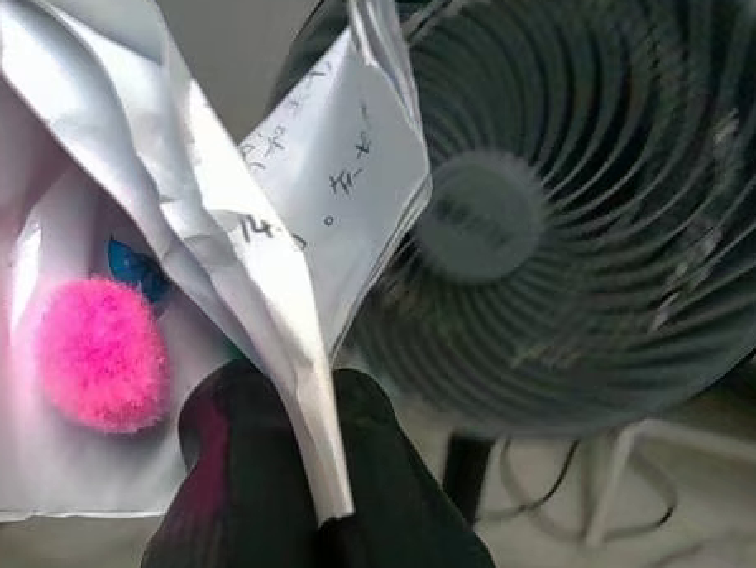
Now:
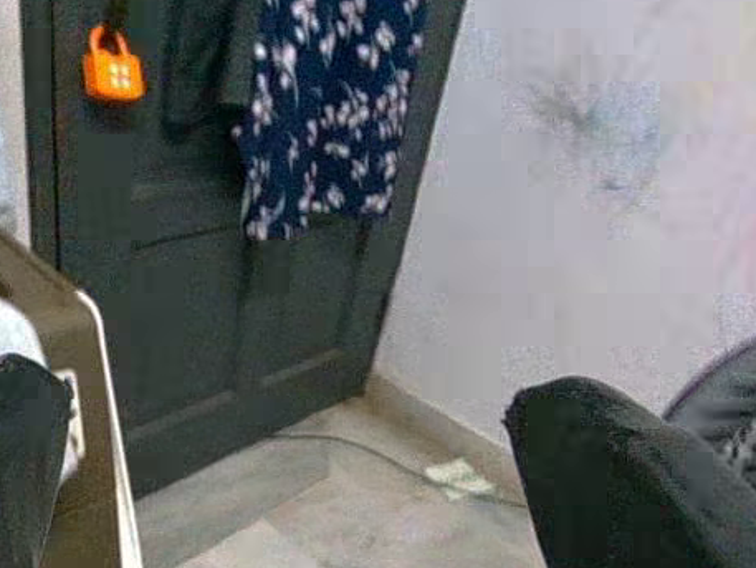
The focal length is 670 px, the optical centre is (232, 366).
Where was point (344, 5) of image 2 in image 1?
out of view
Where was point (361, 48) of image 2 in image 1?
out of view
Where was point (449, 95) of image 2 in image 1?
out of view
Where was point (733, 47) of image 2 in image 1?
out of view
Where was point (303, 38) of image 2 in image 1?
out of view
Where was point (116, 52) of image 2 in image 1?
out of view
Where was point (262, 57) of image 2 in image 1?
out of view
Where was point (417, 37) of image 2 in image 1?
out of view
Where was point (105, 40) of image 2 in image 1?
out of view
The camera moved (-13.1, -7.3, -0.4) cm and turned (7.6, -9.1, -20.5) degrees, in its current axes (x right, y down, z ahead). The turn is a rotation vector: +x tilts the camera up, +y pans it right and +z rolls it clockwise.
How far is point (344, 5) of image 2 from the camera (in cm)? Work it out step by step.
In image 1: out of view, so can't triangulate
Depth by eye ≈ 90.5 cm
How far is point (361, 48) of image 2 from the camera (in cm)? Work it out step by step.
In image 1: out of view, so can't triangulate
Depth by eye ≈ 95.1 cm
